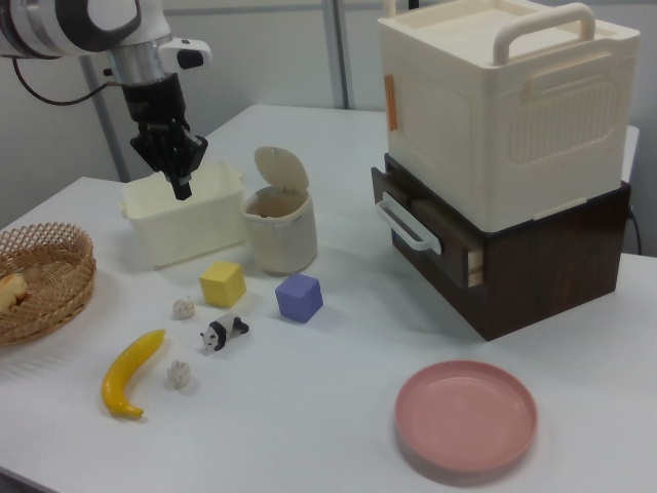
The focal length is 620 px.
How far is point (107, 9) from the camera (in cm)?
69.5
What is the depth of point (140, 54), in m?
0.776
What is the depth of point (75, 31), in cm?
67.9
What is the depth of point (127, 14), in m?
0.719
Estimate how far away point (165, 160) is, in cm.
88.5
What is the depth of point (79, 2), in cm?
66.9
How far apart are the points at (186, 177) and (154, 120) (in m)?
0.103
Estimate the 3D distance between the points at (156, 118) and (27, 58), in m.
0.166
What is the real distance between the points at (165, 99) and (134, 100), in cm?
4.0
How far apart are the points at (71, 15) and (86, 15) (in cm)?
1.6
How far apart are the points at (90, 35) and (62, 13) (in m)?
0.035
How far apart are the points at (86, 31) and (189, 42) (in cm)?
16.4
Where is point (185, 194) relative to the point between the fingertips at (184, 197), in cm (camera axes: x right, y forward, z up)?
0.5, -1.5, 0.3
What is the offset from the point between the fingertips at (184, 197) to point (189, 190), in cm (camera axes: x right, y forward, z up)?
1.0, -1.1, 1.0
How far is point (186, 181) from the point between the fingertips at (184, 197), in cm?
3.0
